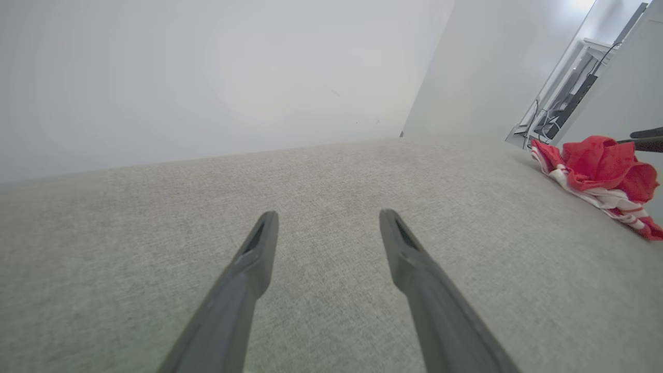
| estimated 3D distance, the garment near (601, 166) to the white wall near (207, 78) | 54 cm |
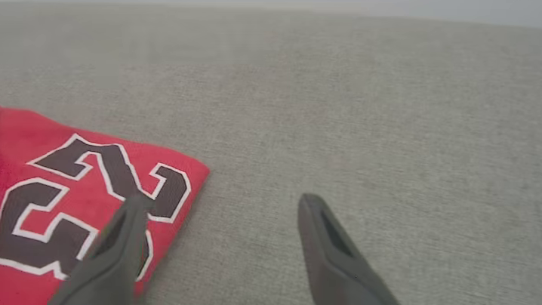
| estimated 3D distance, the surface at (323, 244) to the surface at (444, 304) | 14 cm |
